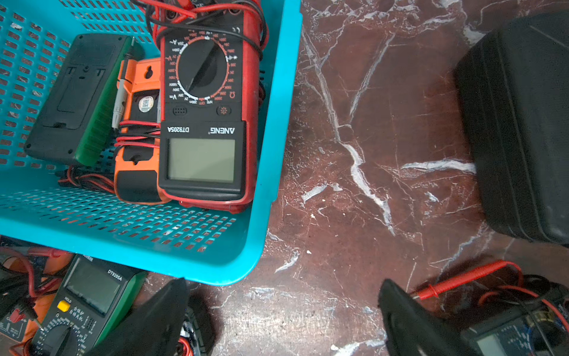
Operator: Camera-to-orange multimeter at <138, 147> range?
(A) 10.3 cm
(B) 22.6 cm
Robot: B
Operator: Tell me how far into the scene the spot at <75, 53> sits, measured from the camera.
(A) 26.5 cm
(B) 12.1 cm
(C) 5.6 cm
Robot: A
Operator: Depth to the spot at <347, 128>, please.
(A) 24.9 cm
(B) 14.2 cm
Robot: A
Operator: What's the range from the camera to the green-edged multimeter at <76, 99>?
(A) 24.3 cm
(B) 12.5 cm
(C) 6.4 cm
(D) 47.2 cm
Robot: A
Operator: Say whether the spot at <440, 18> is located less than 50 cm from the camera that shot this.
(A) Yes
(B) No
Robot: A
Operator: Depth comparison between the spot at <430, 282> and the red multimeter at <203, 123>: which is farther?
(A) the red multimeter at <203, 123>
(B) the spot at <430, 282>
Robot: B
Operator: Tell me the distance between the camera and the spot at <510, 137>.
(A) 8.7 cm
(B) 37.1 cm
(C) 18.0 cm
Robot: C
